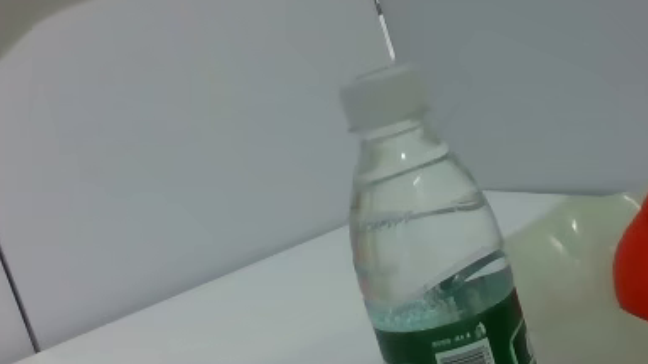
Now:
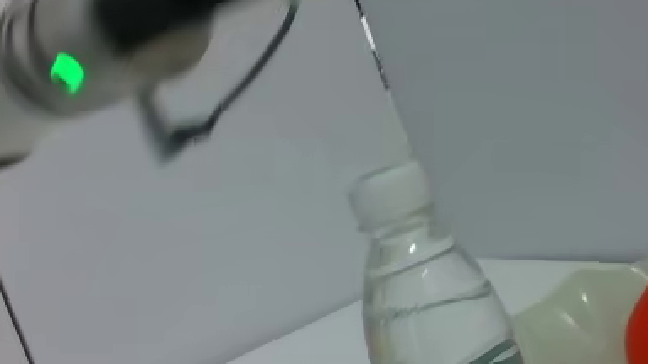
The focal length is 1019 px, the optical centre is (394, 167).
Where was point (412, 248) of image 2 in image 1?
[404, 155]
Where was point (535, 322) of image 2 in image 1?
[525, 245]
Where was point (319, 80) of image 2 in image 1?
[311, 0]
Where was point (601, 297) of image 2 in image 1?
[591, 225]
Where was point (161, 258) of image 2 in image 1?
[143, 174]
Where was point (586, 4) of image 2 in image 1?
out of view
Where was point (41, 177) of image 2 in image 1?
[22, 85]
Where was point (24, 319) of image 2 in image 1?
[2, 228]
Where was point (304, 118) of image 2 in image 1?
[294, 39]
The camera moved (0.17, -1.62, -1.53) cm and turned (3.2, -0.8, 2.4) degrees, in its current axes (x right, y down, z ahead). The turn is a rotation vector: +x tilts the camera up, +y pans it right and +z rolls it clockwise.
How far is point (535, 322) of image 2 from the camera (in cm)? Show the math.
In image 1: (525, 245)
Lens distortion: small
With the camera's turn undone = (525, 245) rotated by (-3.2, 0.8, -2.4) degrees = (545, 297)
Parallax in y = 297 − 322 = -25 px
Pixels from centre = 297 − 167 = 130 px
Depth = (focal length × move down − pixels from centre × move ahead) / parallax = (1019 × (-1.62) − 130 × (-1.53)) / (-25) = (-1650.78 − (-198.9)) / (-25) = -1451.88 / (-25) = 58.1 cm
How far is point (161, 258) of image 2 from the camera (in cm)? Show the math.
In image 1: (143, 174)
Lens distortion: small
With the camera's turn undone = (143, 174) rotated by (-3.2, 0.8, -2.4) degrees = (159, 241)
Parallax in y = 241 − 258 = -17 px
Pixels from centre = 241 − 167 = 74 px
Depth = (focal length × move down − pixels from centre × move ahead) / parallax = (1019 × (-1.62) − 74 × (-1.53)) / (-17) = (-1650.78 − (-113.22)) / (-17) = -1537.56 / (-17) = 90.4 cm
